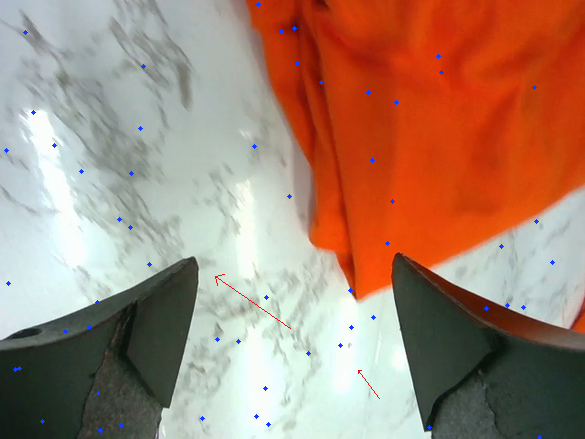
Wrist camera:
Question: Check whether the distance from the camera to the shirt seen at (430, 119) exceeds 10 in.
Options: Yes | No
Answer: No

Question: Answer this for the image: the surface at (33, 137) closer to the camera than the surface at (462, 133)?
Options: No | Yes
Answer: Yes

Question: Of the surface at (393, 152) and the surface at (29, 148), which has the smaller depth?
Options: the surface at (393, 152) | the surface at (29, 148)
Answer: the surface at (29, 148)

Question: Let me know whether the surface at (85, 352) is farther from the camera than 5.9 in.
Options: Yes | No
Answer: No

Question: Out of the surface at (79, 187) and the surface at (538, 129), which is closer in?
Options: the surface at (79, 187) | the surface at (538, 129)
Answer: the surface at (79, 187)

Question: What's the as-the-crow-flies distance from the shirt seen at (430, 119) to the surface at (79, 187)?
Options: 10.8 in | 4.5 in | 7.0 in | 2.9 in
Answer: 7.0 in

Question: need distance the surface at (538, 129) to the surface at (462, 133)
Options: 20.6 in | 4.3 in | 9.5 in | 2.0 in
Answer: 2.0 in

